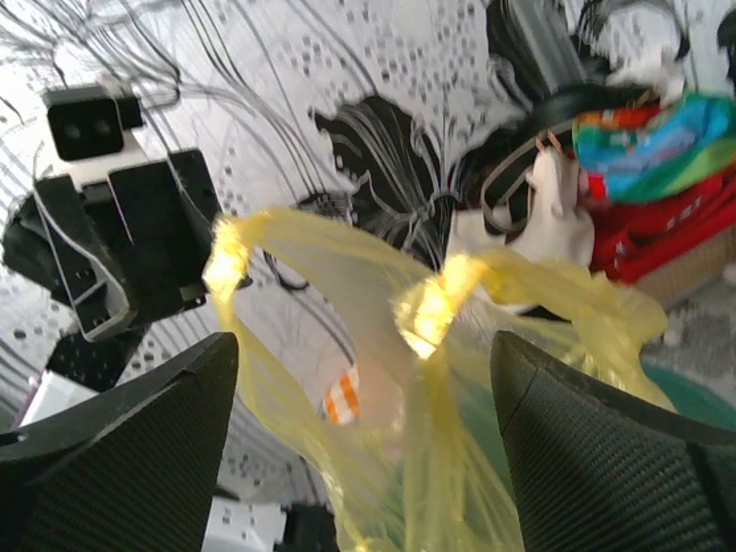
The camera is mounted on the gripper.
For the log: distance between the point at [486, 211] and the point at [548, 131]? Give it in millimeters.
149 millimetres.
Tell me the distance between the camera and the point at [44, 454]. Give it in millimeters.
63 millimetres.
Find the real distance, not the image one, between the point at [539, 230] and the point at [208, 425]. Give it in millimeters.
675 millimetres.
distance the point at [44, 454] and the point at [264, 118]
Give it in millimeters.
768 millimetres.
Tell me the distance from the viewpoint to the point at [264, 118]. Give it in millimeters.
776 millimetres.
Tell me the distance between the camera and the point at [416, 150]. Give it in millimeters.
876 millimetres.
Is the point at [486, 211] in front of the point at [208, 425], as seen from the camera?
No.
